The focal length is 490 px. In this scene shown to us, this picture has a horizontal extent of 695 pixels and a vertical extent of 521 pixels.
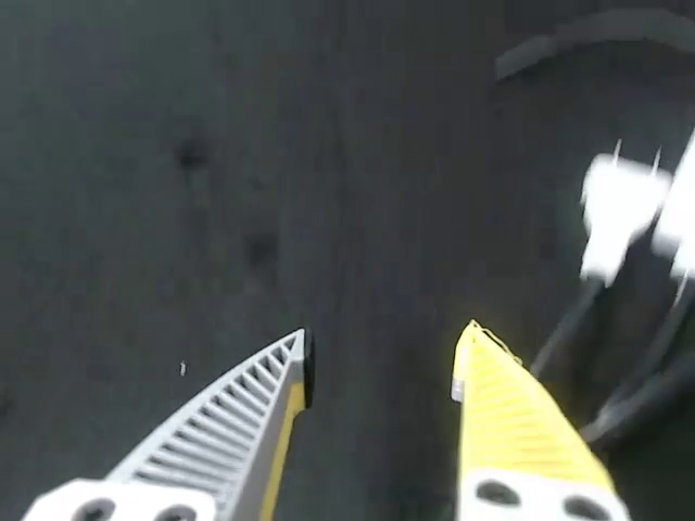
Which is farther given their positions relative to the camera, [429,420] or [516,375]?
[429,420]

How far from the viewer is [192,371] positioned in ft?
0.567

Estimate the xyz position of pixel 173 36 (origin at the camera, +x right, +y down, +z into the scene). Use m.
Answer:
(-0.079, -0.106, 0.242)

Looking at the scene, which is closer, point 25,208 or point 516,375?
point 516,375

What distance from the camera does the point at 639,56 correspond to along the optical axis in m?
0.185

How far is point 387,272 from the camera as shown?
172 millimetres

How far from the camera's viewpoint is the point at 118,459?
16.7 centimetres

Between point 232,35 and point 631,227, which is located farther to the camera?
point 232,35

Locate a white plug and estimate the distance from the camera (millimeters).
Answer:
(614,207), 162 millimeters

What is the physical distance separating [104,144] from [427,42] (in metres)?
0.148

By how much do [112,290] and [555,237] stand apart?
0.535 ft

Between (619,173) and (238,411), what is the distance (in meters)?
0.147

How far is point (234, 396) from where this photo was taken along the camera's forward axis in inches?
3.99

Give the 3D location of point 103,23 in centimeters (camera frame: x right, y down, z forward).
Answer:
(-12.0, -11.9, 25.6)

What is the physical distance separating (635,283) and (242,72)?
0.177 meters

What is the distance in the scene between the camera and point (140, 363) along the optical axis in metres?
0.178

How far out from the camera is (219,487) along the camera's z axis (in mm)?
77

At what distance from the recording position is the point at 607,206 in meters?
0.163
